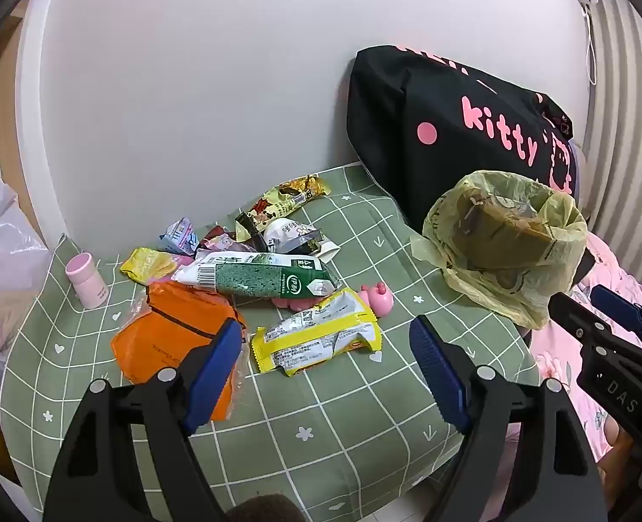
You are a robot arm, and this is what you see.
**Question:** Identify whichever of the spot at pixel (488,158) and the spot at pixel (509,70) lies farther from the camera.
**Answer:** The spot at pixel (509,70) lies farther out.

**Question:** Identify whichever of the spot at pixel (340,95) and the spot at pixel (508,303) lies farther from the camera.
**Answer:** The spot at pixel (340,95) lies farther out.

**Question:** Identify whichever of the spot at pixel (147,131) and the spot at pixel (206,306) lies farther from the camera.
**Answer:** The spot at pixel (147,131) lies farther out.

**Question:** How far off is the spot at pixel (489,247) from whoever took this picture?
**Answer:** Looks like 10.7 in.

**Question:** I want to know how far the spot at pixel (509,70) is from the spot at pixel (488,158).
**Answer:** Estimated: 17.1 in.

